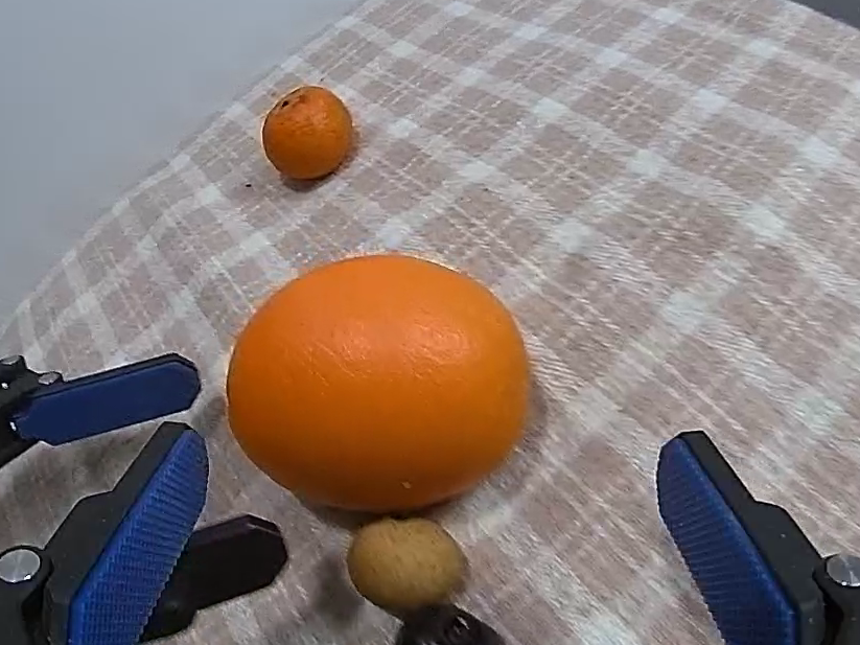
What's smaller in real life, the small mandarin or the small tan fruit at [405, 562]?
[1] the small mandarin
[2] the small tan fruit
2
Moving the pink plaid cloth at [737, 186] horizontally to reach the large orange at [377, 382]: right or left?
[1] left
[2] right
1
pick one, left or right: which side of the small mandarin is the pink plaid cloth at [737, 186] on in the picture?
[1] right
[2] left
1
